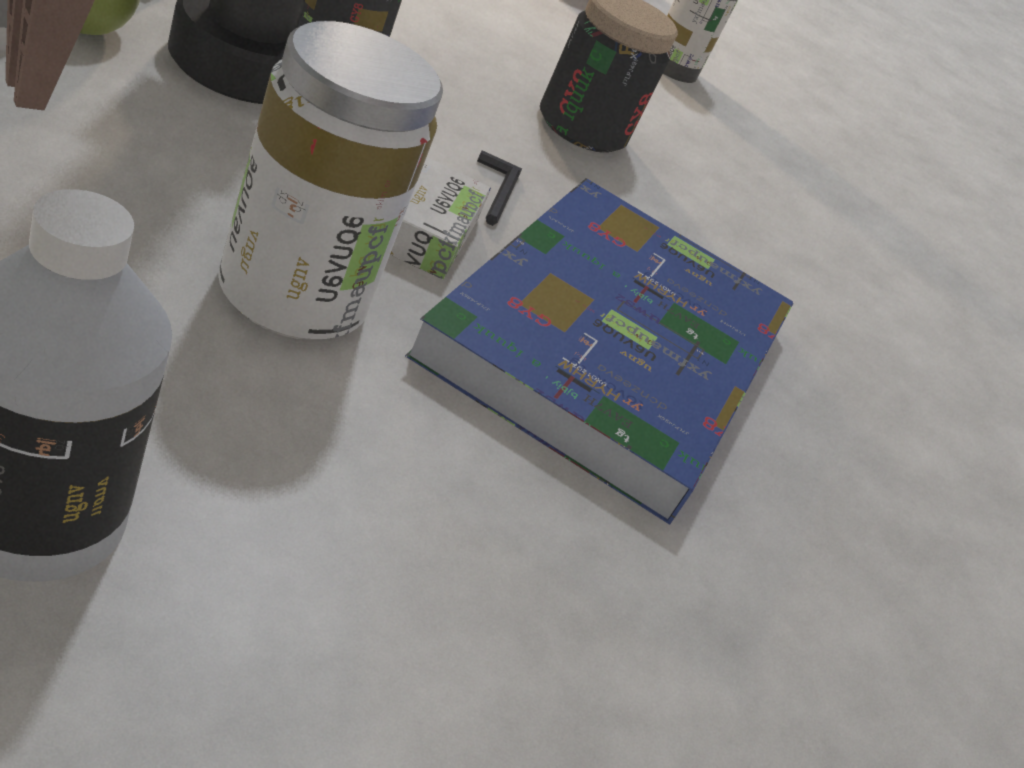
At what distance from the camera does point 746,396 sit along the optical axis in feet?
2.267

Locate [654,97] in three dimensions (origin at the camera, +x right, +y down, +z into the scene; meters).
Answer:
(0.127, -0.254, 1.001)

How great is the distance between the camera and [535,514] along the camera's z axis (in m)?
0.543

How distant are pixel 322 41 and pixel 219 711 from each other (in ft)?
0.964

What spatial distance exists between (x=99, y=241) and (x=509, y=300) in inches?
11.85

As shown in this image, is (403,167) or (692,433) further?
(692,433)

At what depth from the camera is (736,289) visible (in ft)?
2.398

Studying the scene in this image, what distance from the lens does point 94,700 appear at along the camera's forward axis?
0.390m

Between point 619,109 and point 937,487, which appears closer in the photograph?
point 937,487

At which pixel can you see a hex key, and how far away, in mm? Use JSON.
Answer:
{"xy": [505, 186], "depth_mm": 759}

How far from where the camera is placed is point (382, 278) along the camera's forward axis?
64.1cm

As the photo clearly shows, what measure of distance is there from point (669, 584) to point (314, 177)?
253 mm

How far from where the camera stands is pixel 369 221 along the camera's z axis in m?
0.529

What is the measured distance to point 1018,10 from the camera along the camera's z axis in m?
1.915

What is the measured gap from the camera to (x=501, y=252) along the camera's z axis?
65.7 centimetres

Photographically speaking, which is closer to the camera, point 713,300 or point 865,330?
point 713,300

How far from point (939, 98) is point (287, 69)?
1.053m

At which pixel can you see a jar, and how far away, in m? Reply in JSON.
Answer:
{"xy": [608, 73], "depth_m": 0.824}

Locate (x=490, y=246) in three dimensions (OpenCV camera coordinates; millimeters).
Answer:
(-14, -87, 710)
